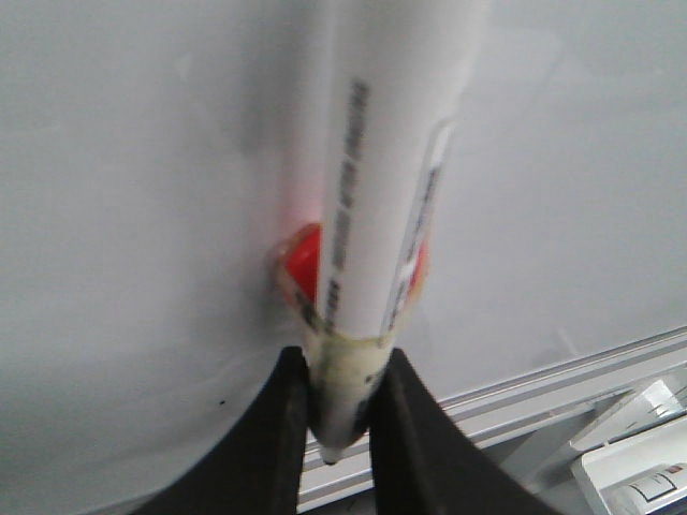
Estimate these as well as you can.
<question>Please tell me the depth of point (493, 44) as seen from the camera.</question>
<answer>3.3 in</answer>
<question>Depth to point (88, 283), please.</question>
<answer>3.7 in</answer>
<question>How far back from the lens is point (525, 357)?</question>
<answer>8.5 in</answer>
